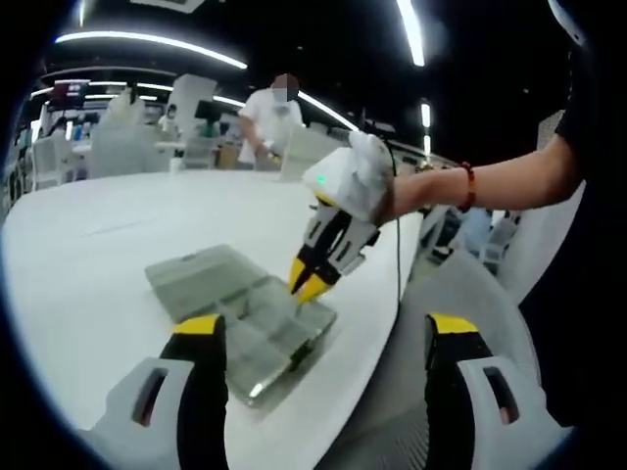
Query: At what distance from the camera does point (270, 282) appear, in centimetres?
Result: 29 cm
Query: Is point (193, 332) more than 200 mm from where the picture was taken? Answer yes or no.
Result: no
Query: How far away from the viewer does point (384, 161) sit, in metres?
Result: 0.16 m
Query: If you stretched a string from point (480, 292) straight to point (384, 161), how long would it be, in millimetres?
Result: 232 mm
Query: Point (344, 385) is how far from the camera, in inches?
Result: 8 in
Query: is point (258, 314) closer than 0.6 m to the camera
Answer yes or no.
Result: yes
